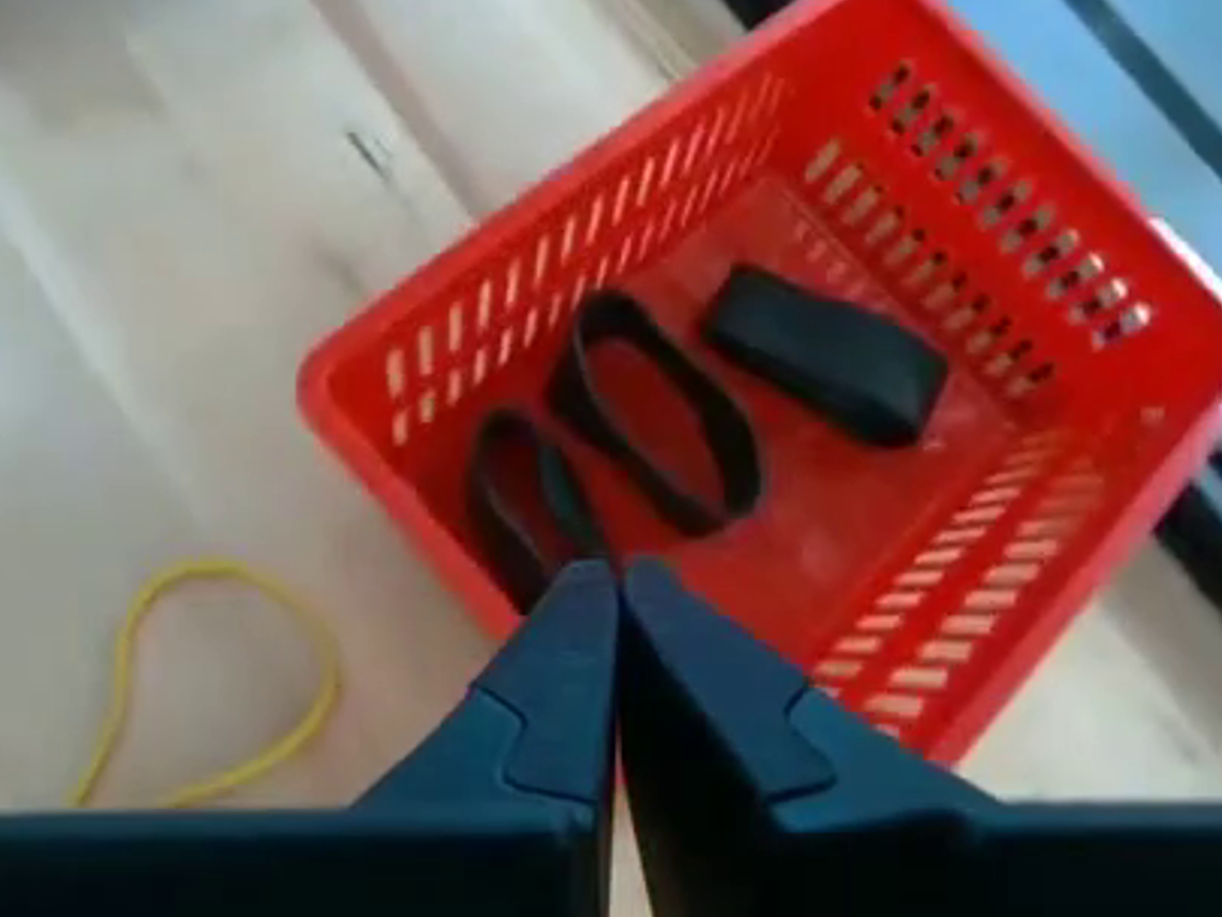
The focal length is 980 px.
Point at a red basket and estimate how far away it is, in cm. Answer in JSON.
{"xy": [852, 161], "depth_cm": 22.7}
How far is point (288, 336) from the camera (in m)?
0.210
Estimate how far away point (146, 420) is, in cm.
19.9
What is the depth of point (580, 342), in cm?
20.7
